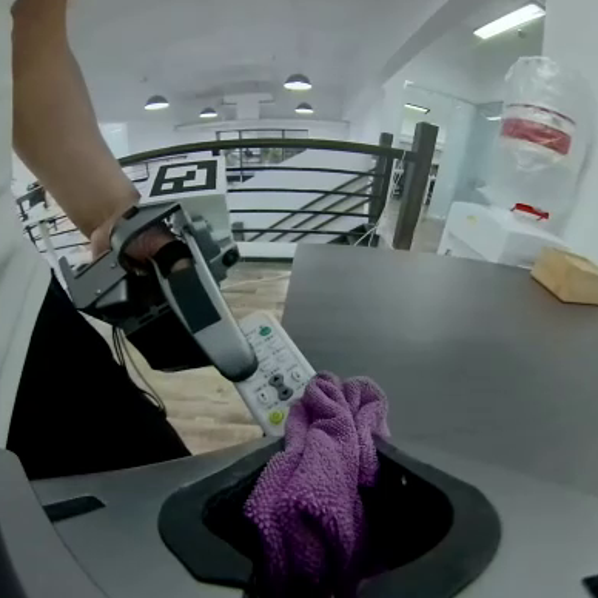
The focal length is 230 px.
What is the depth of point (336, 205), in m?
2.50
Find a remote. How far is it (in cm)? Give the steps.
Location: (270, 366)
Endpoints: (238, 391), (299, 352)
Apparent size = √((299 - 238)² + (391 - 352)²) = 72 px
Physical size ≈ 4.7 cm
Distance from the camera = focal length · physical size / apparent size = 230 · 4.7 / 72 = 15.0 cm
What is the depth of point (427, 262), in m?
0.42
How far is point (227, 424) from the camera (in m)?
0.89
